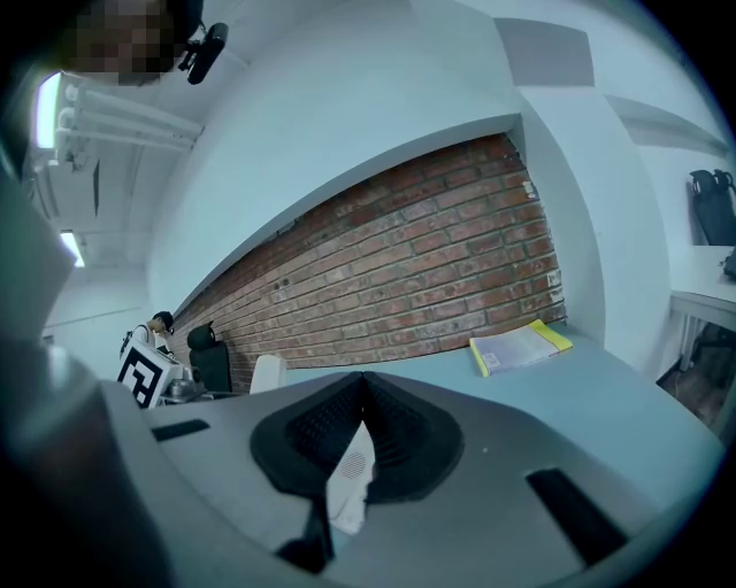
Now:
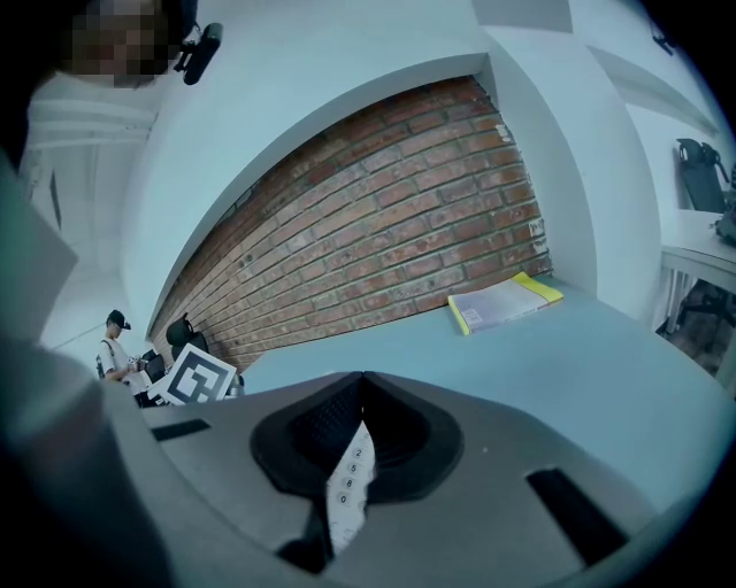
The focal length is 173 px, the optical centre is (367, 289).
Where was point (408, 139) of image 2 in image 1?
[444, 193]
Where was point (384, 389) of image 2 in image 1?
on the gripper
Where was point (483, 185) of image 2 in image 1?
[508, 239]
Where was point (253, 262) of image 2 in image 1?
[289, 286]
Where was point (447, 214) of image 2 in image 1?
[475, 264]
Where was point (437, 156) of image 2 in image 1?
[469, 211]
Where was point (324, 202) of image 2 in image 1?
[364, 243]
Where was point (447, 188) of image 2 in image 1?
[476, 241]
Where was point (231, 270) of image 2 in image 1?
[265, 290]
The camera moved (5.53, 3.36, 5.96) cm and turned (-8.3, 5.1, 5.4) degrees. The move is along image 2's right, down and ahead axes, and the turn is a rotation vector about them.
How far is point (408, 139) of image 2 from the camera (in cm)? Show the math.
Same point in image 1: (444, 193)
Lens distortion: too large to triangulate
Depth ≈ 40.8 cm
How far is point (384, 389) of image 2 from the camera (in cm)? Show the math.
Same point in image 1: it moves with the camera, so can't triangulate
Depth ≈ 8.0 cm
